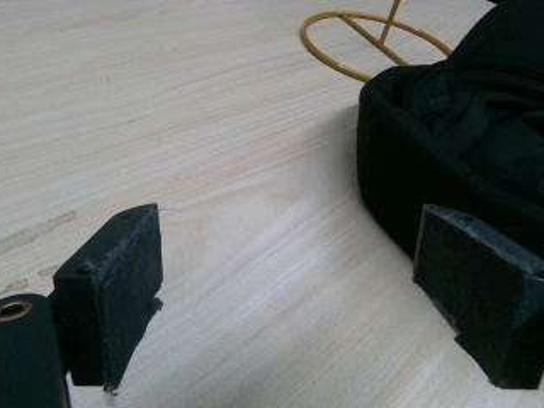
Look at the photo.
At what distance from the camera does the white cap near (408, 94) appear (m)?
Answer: white cap not found
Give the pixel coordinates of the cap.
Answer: (473, 128)
